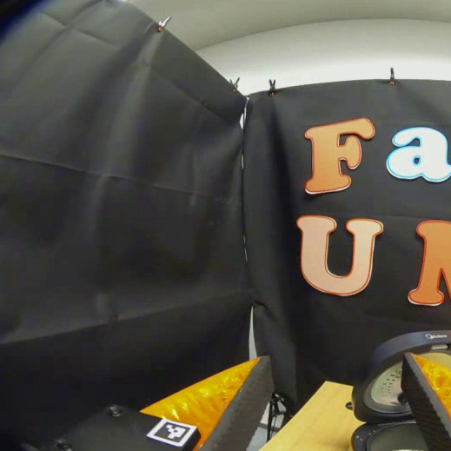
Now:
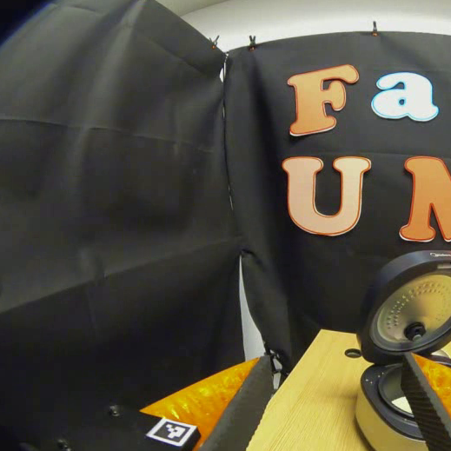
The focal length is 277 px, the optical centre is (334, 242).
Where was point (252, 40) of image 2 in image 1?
[272, 84]
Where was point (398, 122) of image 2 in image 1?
[412, 182]
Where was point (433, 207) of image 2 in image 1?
[443, 272]
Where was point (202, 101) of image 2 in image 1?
[220, 149]
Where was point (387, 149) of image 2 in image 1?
[399, 212]
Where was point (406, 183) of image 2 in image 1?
[417, 248]
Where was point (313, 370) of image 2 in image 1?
[313, 418]
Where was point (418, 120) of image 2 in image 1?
[432, 181]
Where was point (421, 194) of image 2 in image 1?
[432, 259]
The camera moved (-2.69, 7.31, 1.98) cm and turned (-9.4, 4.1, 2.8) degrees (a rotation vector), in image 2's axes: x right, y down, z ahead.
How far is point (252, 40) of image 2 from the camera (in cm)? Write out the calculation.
Match in image 1: (272, 84)
Lens distortion: too large to triangulate
Depth ≈ 84.2 cm
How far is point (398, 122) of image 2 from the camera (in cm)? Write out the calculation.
Match in image 1: (412, 182)
Lens distortion: too large to triangulate
Depth ≈ 81.1 cm
